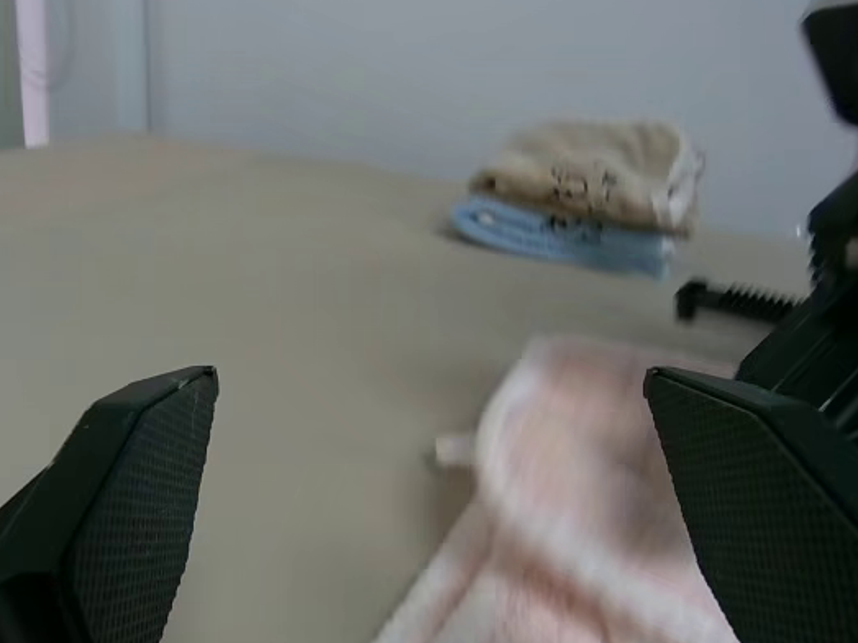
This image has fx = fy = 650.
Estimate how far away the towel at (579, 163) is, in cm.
44.1
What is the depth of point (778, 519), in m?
0.07
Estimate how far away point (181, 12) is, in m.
0.79
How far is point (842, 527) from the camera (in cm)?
6.1
